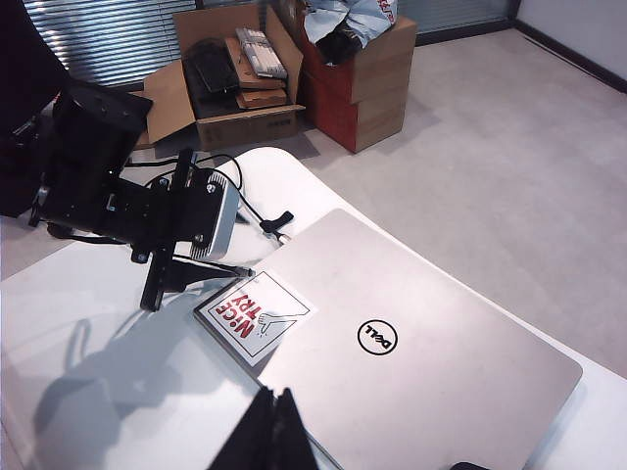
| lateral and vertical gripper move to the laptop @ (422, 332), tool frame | 10.8 cm right, 23.9 cm down |
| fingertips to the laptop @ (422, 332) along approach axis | 27.2 cm |
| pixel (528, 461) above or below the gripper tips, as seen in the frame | below |
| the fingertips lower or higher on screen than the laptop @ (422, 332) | lower |
